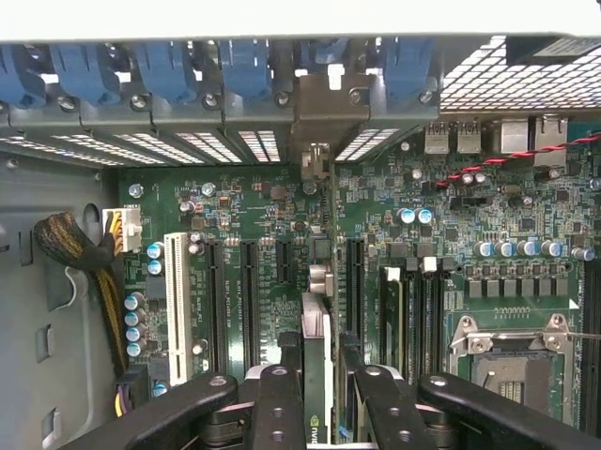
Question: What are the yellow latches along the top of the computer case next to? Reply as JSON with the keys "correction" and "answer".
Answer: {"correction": "The latches along the top are blue, not yellow.", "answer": "They are next to the grey metal slot covers."}

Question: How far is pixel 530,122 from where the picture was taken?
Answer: 18.9 centimeters

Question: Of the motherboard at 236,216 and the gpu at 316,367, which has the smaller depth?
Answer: The gpu

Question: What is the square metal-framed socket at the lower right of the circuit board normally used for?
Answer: It is normally used to hold a processor and connect it to the board.

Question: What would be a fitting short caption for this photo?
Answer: Robot gripper inside a computer case

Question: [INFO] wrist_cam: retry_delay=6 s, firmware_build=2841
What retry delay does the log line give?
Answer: The log line gives a retry delay of 6 s.

